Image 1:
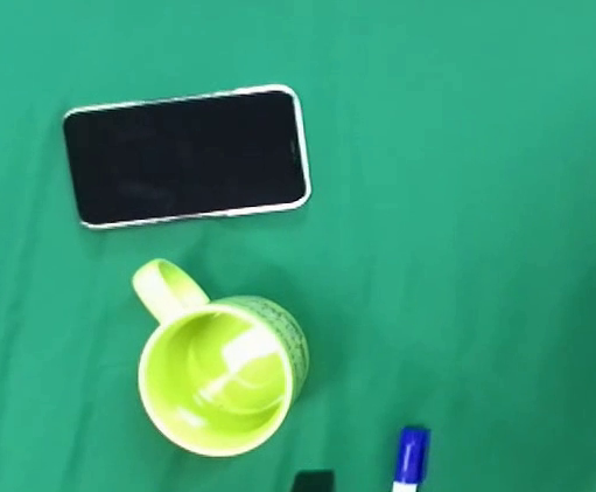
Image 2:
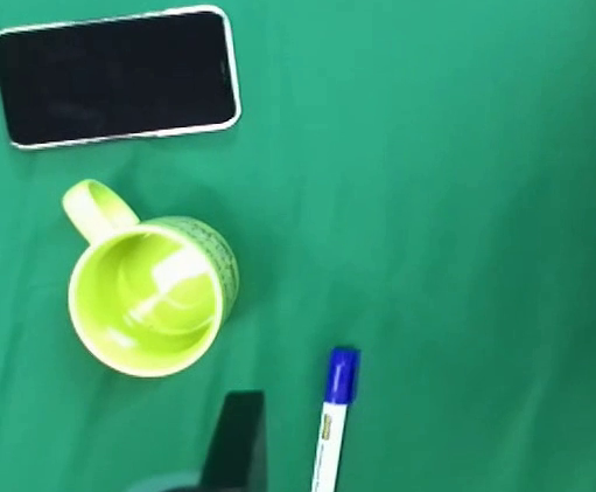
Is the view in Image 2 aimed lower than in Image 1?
Yes.
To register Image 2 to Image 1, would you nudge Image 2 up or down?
Down.
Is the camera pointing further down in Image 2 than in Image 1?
Yes.
